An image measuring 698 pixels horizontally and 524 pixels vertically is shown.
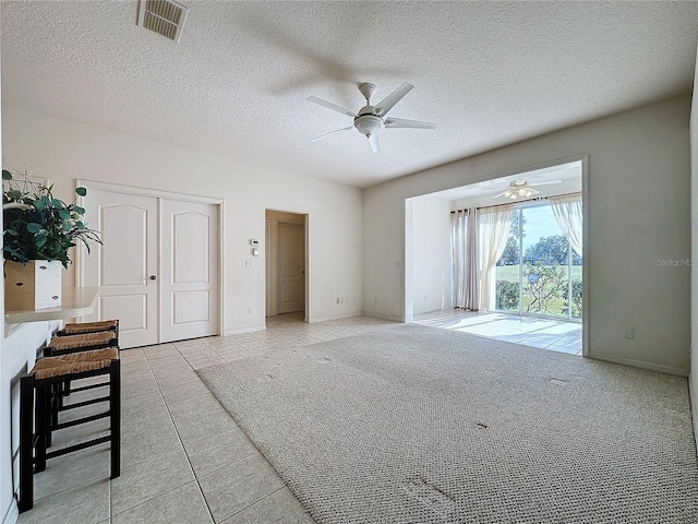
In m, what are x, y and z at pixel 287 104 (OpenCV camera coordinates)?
(-0.64, -1.64, 3.10)

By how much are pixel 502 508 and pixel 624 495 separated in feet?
2.12

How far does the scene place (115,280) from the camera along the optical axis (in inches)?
152

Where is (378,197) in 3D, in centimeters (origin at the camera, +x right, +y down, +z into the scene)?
(64, -138, 633)

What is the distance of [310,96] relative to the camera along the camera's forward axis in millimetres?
2734

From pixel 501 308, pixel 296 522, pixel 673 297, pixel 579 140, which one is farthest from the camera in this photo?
pixel 501 308

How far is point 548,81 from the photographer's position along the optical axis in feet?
8.86

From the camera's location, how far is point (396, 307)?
5938 millimetres

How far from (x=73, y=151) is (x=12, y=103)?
23.6 inches

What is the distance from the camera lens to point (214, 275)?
471cm

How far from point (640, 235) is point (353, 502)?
388cm

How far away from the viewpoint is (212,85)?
278cm

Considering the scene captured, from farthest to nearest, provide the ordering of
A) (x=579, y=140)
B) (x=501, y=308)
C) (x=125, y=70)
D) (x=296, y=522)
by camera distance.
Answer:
(x=501, y=308) > (x=579, y=140) > (x=125, y=70) > (x=296, y=522)

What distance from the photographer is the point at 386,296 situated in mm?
6133

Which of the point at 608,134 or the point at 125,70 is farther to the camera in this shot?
the point at 608,134

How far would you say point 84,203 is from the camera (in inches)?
144

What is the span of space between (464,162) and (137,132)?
468 centimetres

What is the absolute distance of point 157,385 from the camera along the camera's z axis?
9.23ft

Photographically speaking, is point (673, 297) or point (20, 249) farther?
point (673, 297)

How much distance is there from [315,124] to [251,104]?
774 mm

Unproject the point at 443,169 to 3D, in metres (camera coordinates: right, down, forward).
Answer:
(1.63, -1.59, 5.14)

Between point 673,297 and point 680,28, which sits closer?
point 680,28

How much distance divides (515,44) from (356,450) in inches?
121
